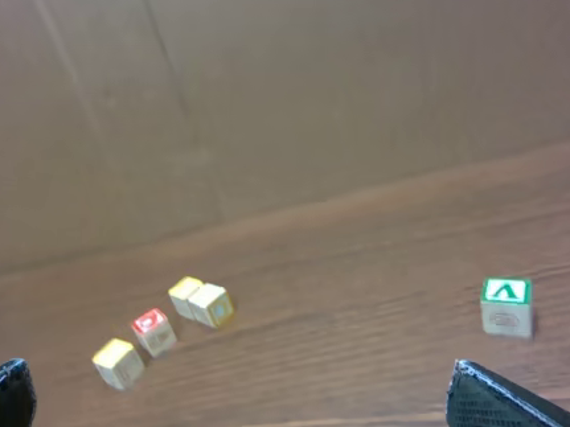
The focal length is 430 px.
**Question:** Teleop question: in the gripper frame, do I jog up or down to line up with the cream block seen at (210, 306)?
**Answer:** down

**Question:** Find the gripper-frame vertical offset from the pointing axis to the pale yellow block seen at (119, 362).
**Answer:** down: 20.2 cm

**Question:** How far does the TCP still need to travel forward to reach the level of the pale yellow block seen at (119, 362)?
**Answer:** roughly 22.9 cm

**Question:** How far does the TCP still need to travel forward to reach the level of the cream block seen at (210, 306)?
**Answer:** roughly 28.2 cm

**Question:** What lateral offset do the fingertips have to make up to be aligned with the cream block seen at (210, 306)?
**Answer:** left: 2.9 cm

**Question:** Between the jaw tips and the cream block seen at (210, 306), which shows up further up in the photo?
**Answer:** the cream block seen at (210, 306)

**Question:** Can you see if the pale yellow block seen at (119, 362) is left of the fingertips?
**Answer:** yes

